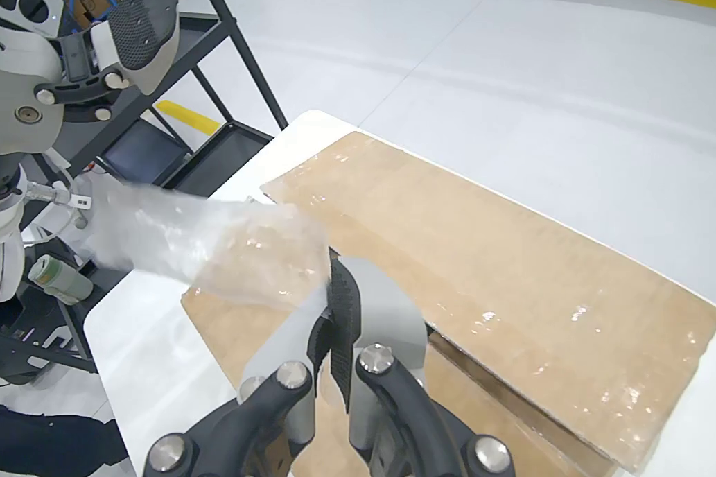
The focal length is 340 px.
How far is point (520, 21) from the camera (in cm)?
149.1
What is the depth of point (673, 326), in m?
0.18
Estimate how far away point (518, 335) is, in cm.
19.8
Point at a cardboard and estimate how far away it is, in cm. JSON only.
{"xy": [595, 338], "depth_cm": 18.9}
